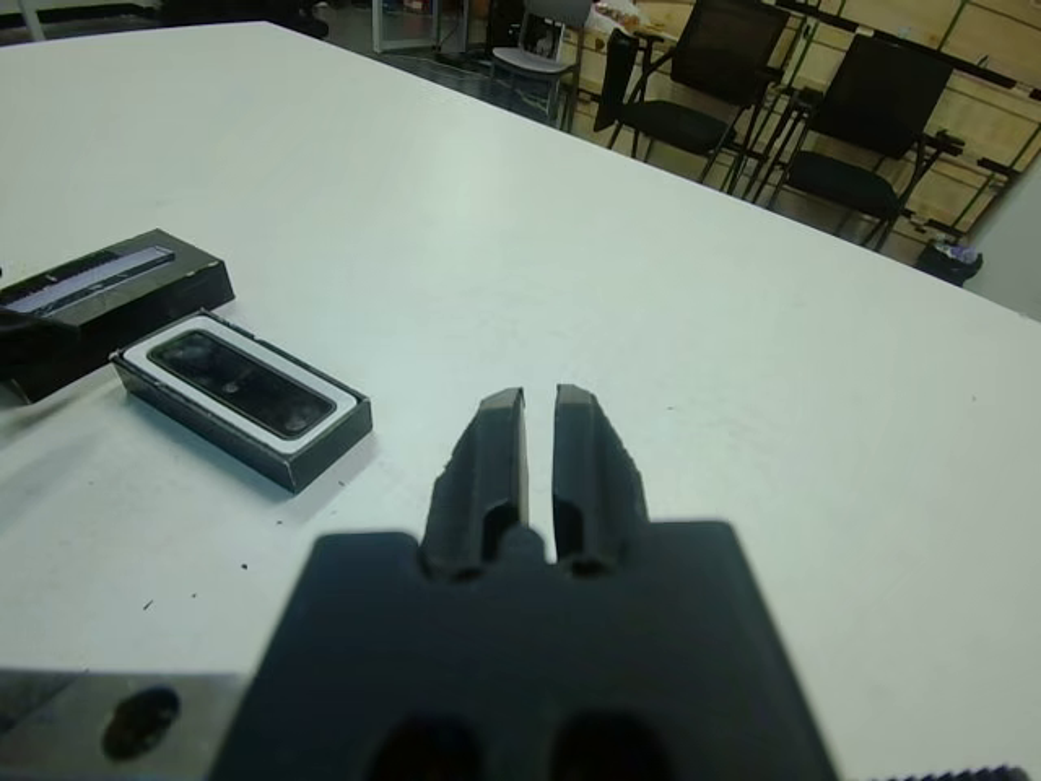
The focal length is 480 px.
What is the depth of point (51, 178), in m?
0.340
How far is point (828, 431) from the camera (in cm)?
30.5
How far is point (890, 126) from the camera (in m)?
1.878
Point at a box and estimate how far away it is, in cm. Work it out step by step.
Pixel: (277, 414)
Edges: (149, 336), (343, 453)
Size in pixels = sqrt((343 - 149)**2 + (453 - 336)**2) = 227 px
True size ~ 10.7 cm
Distance = focal length * true size / size in pixels = 480 * 10.7 / 227 = 22.6 cm
